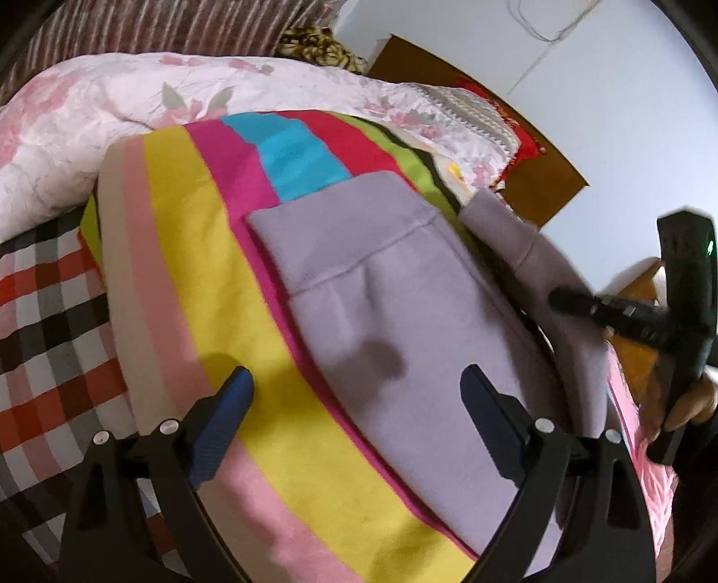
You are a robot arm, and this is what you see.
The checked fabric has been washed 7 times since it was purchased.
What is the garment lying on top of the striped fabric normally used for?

It is normally worn to cover the legs and lower body.

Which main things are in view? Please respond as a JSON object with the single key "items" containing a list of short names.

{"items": ["lilac pants", "multicoloured striped fabric", "checked fabric", "floral fabric", "black grippers", "hand", "wall"]}

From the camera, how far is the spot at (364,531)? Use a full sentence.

The distance from the camera to the spot at (364,531) comes out to 0.091 meters.

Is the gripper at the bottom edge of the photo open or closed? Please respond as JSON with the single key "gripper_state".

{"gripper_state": "open"}

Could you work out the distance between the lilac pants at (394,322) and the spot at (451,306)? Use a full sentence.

The distance from the lilac pants at (394,322) to the spot at (451,306) is 0.045 meters.

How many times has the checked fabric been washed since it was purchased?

The checked fabric has been washed 7 times since it was purchased.

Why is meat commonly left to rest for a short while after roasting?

Resting allows the juices to settle within the meat, so that less is lost when it is carved.

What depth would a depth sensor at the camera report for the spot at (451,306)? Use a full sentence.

Relative to the camera, the spot at (451,306) sits at a depth of 0.166 meters.

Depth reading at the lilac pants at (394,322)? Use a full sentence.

The distance from the camera to the lilac pants at (394,322) is 0.145 meters.

